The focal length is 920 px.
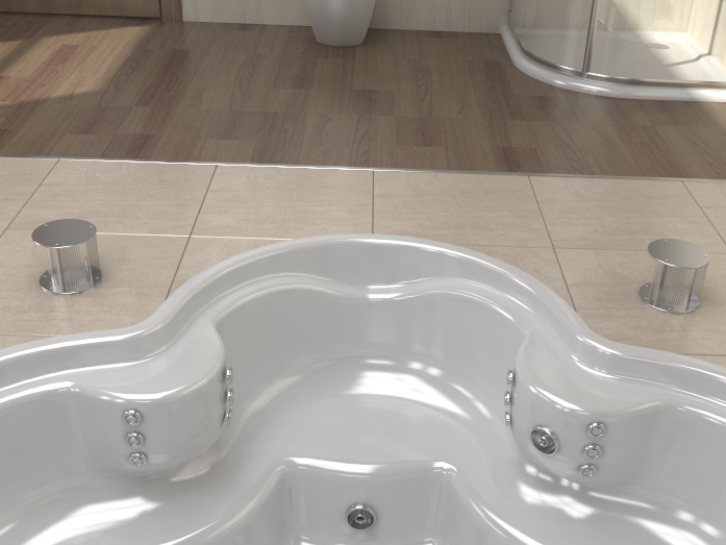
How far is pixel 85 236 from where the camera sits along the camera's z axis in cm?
224

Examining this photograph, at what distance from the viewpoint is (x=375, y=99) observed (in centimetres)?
355

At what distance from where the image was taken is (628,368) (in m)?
2.08

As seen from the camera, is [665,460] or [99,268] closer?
[665,460]

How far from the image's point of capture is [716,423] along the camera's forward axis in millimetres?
1992

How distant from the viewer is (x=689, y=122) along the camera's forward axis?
3448mm

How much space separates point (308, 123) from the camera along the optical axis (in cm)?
331

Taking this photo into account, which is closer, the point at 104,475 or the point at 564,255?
the point at 104,475

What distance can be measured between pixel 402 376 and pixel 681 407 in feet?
2.70

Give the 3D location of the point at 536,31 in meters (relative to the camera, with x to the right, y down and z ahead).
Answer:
(0.73, -1.01, 3.85)

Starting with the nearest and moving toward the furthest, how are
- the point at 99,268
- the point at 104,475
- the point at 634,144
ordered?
the point at 104,475
the point at 99,268
the point at 634,144

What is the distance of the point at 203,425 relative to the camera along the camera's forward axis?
210 cm

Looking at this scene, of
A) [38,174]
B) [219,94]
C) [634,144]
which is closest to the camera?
[38,174]

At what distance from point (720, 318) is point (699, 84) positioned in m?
1.72

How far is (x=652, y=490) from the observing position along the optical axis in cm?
214

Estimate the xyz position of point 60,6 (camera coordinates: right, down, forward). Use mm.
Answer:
(-1439, -1266, 4431)

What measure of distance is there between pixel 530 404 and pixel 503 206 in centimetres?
84

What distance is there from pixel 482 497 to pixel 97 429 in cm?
92

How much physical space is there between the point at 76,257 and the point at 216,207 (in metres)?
0.54

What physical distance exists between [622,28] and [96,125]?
2017 millimetres

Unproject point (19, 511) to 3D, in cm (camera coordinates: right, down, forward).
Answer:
(-77, 53, 208)

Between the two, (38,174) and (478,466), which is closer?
(478,466)

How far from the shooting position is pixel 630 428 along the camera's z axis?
6.64 feet
